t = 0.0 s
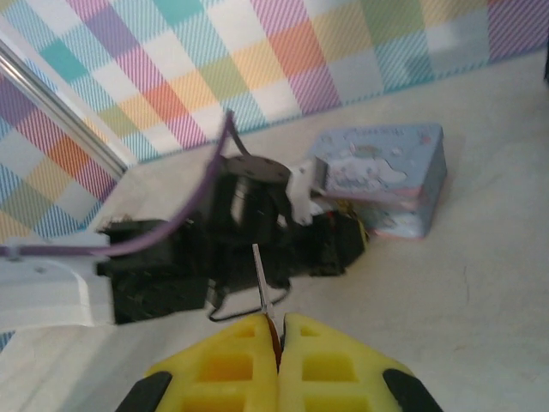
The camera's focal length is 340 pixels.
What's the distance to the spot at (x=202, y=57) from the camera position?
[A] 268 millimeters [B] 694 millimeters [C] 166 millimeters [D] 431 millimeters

B

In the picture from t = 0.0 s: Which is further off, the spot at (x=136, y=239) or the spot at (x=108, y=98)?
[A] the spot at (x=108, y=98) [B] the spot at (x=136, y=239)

A

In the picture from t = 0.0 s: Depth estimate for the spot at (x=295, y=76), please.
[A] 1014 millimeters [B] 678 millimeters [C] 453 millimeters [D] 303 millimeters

B

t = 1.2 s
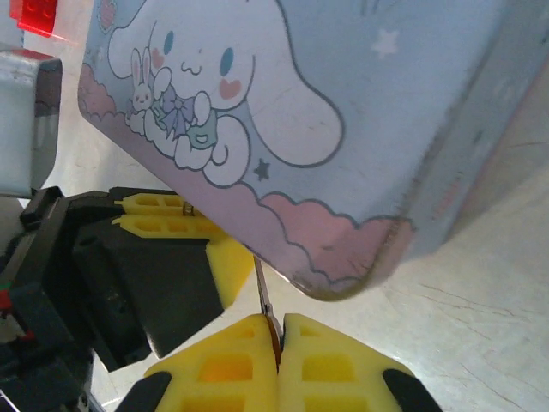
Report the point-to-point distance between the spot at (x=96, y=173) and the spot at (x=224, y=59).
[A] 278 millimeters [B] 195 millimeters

A

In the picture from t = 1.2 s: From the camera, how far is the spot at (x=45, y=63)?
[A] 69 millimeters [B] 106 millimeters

B

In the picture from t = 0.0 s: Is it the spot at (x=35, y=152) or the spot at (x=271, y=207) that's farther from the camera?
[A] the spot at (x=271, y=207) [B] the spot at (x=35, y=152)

B

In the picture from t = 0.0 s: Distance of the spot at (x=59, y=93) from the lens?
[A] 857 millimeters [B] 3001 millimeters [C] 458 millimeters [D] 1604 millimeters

A

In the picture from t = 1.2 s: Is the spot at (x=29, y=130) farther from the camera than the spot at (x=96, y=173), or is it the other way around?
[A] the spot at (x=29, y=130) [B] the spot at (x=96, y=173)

B

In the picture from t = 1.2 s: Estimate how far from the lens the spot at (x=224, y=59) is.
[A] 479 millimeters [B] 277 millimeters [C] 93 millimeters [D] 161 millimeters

C

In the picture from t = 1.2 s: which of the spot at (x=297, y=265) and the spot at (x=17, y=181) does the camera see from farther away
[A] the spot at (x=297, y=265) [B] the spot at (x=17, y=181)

B

